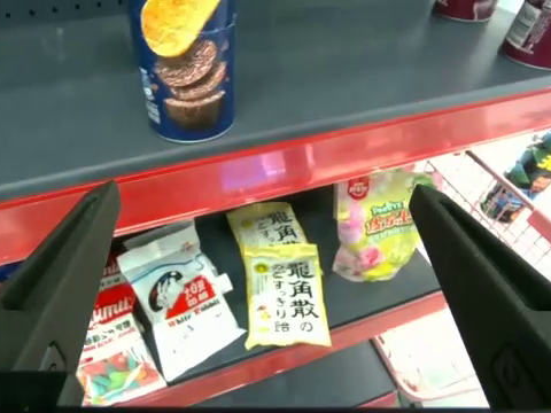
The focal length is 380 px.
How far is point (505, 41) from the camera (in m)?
0.37
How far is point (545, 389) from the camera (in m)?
0.07
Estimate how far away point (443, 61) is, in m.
0.35
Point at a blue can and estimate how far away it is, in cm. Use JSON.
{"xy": [183, 36], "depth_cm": 21.3}
